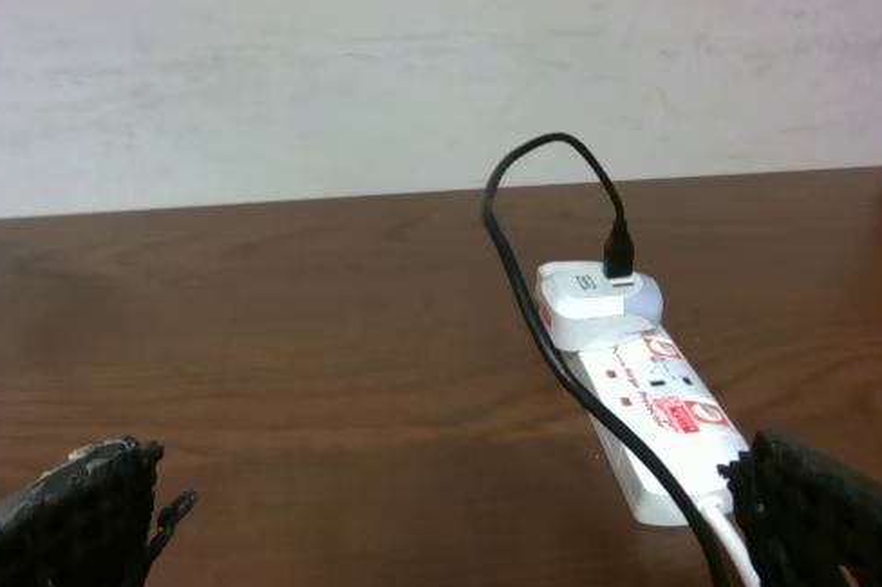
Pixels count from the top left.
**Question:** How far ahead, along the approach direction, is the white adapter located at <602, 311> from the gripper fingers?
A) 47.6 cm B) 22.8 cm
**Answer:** B)

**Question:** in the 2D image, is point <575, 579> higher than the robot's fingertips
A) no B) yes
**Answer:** A)

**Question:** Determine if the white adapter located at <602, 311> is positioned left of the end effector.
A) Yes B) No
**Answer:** B)

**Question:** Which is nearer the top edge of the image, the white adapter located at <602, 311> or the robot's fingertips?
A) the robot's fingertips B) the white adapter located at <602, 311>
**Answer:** B)

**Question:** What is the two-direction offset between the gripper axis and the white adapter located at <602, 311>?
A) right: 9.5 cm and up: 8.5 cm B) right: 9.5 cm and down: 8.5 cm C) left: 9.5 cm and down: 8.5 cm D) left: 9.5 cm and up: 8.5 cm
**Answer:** B)

